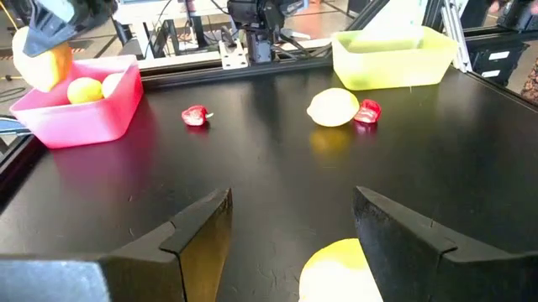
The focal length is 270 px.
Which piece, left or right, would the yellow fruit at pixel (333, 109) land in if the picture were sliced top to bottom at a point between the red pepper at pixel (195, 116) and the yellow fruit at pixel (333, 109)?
right
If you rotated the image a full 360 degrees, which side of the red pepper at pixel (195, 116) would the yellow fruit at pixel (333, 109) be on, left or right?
right
